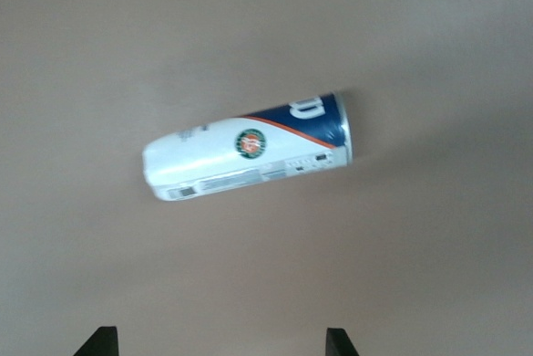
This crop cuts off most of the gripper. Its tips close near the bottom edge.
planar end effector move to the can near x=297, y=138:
Right by 60 millimeters, up by 119 millimeters
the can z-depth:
334 millimeters
